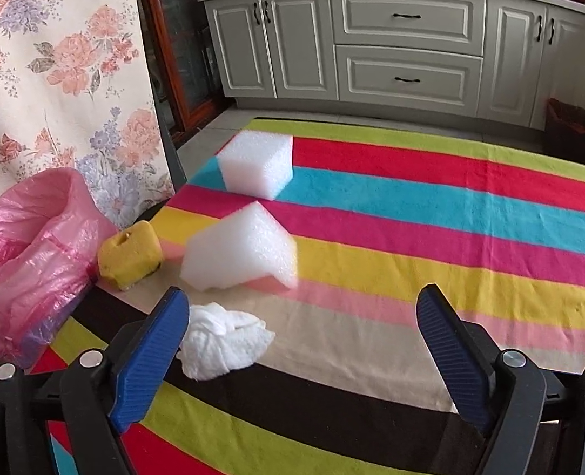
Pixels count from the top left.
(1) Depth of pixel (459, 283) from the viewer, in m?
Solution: 0.252 m
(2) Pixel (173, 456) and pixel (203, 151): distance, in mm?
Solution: 1702 mm
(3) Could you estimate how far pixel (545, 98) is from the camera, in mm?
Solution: 1144 mm
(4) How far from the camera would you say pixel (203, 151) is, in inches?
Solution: 67.9 in
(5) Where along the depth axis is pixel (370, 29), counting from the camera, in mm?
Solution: 1327 mm
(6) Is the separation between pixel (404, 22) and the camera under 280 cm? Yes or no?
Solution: Yes
